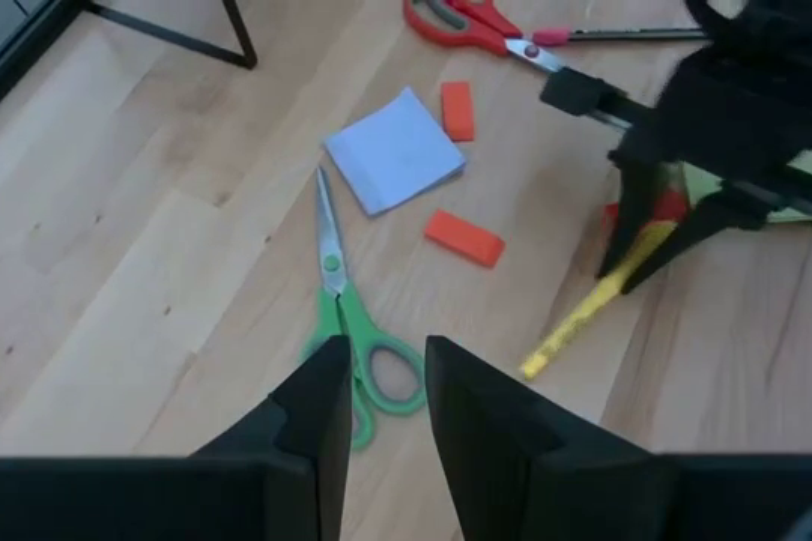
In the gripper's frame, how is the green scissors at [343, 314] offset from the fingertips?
Left by 1.2cm, down by 7.4cm, forward by 18.6cm
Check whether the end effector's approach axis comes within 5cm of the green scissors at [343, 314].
No
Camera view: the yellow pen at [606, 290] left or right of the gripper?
right
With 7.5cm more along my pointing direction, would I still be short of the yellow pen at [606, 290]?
Yes
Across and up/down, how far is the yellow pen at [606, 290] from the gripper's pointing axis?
Right by 14.5cm, down by 5.2cm
